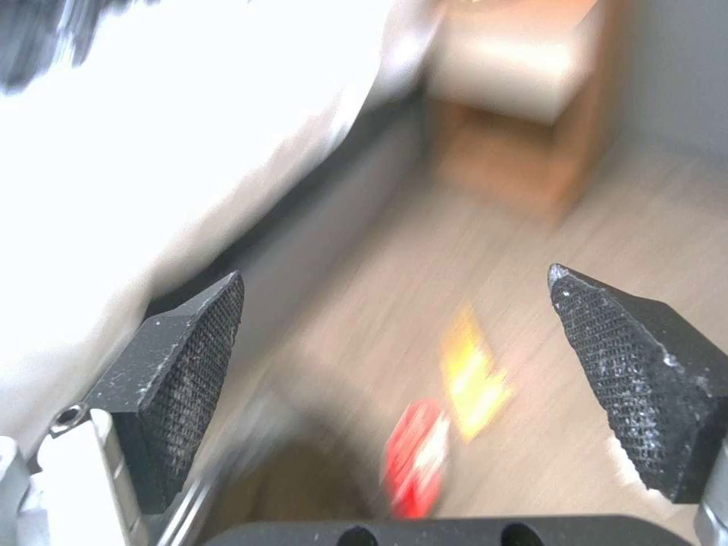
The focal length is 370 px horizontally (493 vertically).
The segment joining the surface at 247,478 and the surface at 236,481 has a length of 1.4 cm.
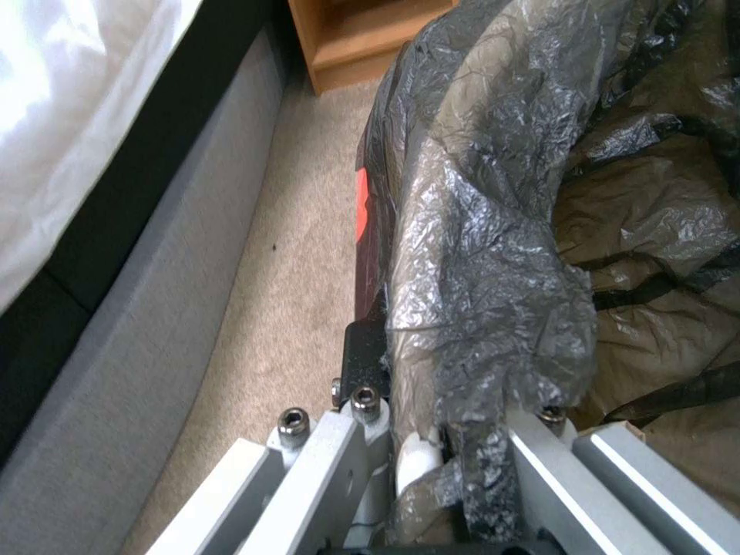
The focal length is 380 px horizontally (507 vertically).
The segment joining the surface at 50,297 and the surface at 112,357 has a length of 8.5 cm.
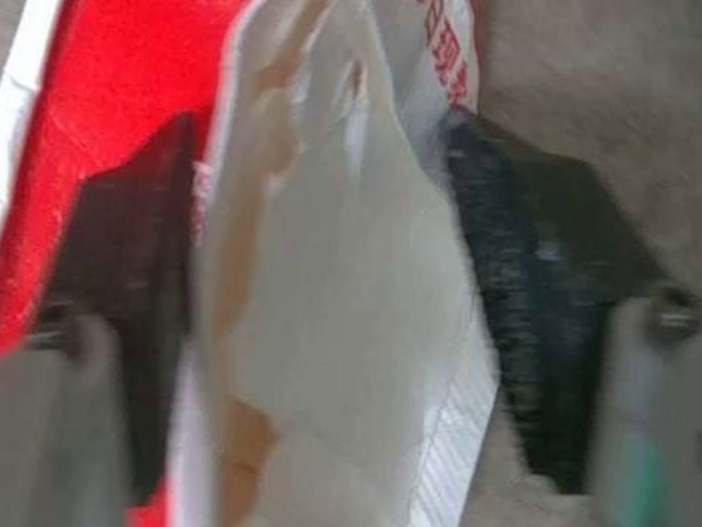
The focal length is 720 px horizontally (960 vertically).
The segment joining the surface at 503,494 and the surface at 674,433 has a length of 13.2 cm.
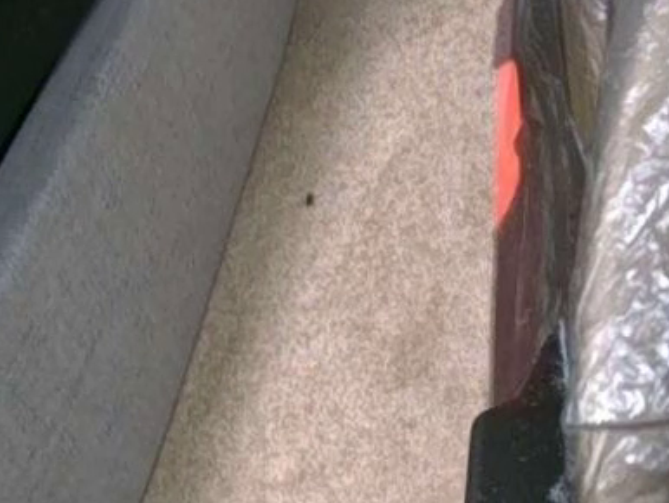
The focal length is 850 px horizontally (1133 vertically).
The segment joining the surface at 200,351 and the surface at 44,212 has a length of 17.1 cm.
